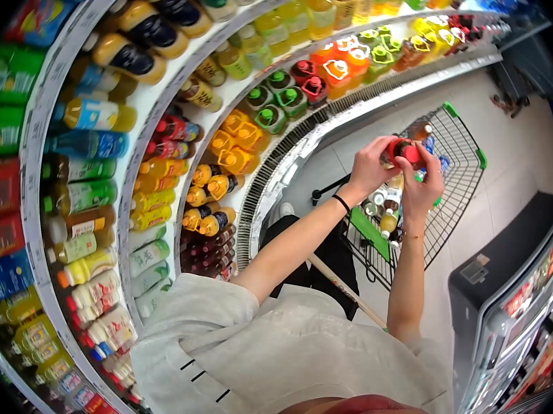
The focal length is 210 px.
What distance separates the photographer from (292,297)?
0.509m

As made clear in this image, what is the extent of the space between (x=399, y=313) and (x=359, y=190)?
0.934 ft

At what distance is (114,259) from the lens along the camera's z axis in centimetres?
46.0

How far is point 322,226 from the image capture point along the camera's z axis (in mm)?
430

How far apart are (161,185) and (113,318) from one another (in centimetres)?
47.6

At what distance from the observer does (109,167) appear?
0.388 meters

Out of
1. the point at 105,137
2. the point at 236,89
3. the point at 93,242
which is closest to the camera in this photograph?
the point at 105,137

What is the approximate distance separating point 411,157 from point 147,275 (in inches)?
34.98

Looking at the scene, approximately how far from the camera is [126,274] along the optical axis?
505 millimetres

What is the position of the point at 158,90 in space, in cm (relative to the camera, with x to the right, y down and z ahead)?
(-26.1, -25.6, 36.4)

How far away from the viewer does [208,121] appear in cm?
66.0

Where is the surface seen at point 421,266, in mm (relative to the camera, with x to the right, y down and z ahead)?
(296, 122, 350)

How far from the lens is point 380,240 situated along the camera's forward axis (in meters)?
0.852

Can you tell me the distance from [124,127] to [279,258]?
0.450 m

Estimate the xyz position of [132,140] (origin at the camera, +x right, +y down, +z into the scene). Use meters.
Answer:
(-0.333, -0.152, 0.392)

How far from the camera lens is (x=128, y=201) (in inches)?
18.20

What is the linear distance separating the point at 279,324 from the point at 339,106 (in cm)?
100.1

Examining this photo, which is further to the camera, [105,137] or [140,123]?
[140,123]

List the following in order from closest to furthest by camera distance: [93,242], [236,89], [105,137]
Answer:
[105,137] < [93,242] < [236,89]

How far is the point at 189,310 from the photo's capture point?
0.788 ft

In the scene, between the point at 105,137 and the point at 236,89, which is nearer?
the point at 105,137

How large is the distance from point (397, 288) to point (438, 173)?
9.81 inches

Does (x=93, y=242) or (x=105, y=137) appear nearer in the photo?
(x=105, y=137)
